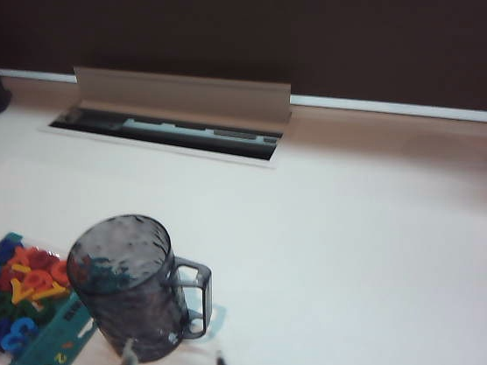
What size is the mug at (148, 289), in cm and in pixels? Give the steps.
True span ≈ 11.8 cm
Endpoints: (103, 220), (181, 340)
Span in pixels = √((181 − 103)² + (340 − 220)²) = 143 px
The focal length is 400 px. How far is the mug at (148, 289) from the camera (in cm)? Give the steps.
Depth = focal length × true span ÷ span in pixels = 400 × 11.8 ÷ 143 = 33.0 cm
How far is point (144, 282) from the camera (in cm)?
26.8
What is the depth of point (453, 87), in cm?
48.7
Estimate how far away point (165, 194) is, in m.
0.483
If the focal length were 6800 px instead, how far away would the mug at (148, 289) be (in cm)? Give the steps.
Depth = focal length × true span ÷ span in pixels = 6800 × 11.8 ÷ 143 = 561.1 cm
